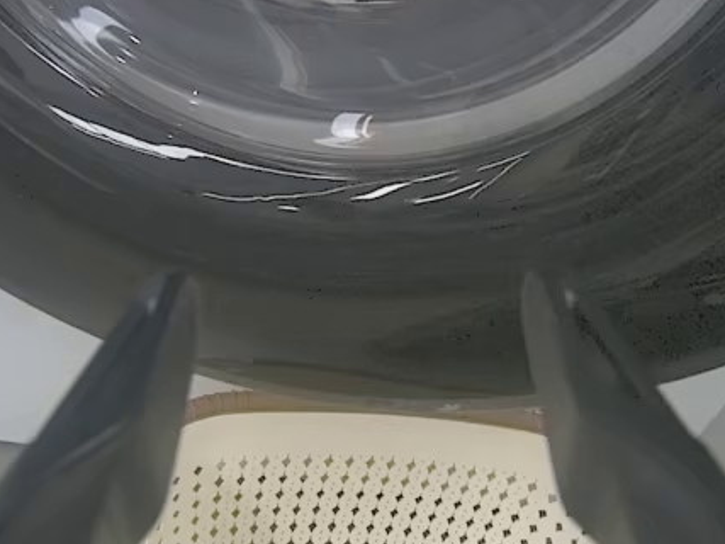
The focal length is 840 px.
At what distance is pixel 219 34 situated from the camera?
347 mm

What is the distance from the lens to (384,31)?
13.87 inches

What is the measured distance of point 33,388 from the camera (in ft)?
1.589

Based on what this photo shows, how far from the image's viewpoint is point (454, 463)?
491mm

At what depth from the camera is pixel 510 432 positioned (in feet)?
1.531

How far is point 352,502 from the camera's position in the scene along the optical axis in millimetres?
508

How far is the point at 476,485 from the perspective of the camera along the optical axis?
0.499m

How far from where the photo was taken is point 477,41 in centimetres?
33.7

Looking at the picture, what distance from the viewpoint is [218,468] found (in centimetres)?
46.7
